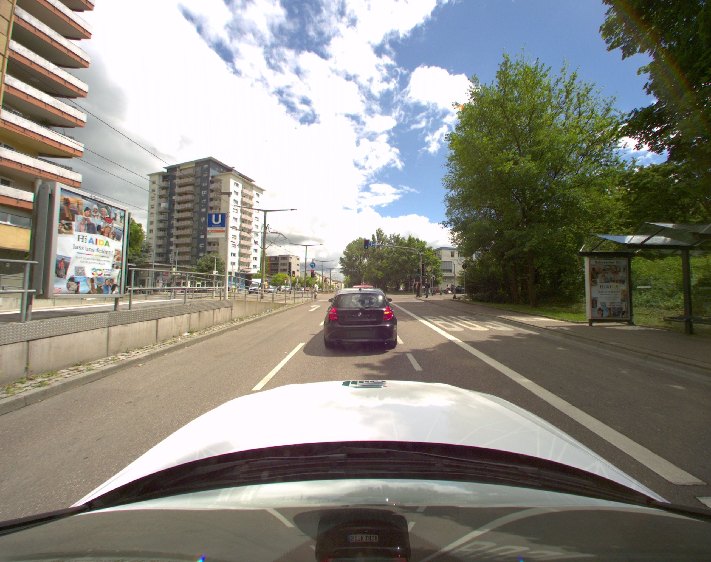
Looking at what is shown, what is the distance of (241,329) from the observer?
359 inches

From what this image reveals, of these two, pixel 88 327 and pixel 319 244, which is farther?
pixel 319 244

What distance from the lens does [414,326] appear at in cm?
935

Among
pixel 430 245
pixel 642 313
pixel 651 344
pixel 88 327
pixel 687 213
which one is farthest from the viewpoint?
pixel 430 245

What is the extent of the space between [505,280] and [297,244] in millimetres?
40888

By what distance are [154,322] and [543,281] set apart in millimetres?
25277

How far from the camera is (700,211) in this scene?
23.6 m

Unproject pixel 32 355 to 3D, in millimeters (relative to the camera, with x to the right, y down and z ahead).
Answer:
(-4851, 1110, 3938)

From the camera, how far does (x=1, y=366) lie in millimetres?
3602

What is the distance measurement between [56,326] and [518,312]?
14.8 meters

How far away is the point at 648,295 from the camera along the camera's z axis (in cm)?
1237

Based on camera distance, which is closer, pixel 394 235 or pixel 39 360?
pixel 39 360

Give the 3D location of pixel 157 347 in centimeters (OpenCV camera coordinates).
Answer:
(-457, 151, 599)

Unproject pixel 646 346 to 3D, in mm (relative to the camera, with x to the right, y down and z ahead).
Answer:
(5995, 1381, 5573)

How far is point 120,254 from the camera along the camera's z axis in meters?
5.44

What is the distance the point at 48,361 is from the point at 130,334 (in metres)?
1.47

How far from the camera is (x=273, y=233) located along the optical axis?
28.8 m

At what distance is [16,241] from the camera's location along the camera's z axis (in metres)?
20.6

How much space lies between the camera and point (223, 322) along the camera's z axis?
9427mm

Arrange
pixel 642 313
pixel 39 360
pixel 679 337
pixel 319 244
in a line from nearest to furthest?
1. pixel 39 360
2. pixel 679 337
3. pixel 642 313
4. pixel 319 244

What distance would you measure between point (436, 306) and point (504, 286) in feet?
28.6

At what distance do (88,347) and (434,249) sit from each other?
56.9 m

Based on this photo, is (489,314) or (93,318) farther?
(489,314)
